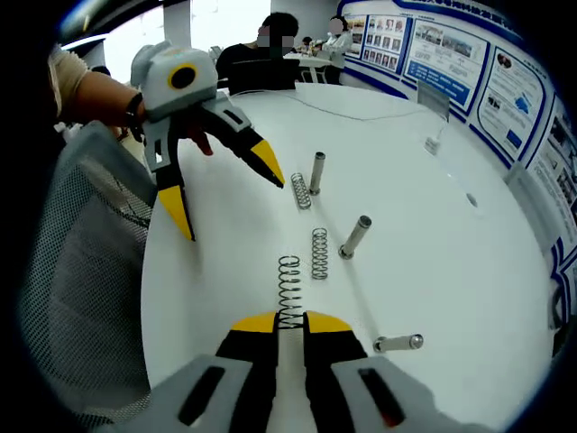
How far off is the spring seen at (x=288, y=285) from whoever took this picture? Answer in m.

Approximately 0.171 m.

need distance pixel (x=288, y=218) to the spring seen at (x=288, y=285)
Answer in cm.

Approximately 7.7 cm.

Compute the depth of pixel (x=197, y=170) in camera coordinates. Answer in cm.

It's 25.9 cm away.

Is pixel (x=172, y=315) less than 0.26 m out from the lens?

yes

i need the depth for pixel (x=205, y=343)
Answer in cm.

Pixel (x=205, y=343) sits about 13.1 cm away.

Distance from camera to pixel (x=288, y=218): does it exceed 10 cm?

yes

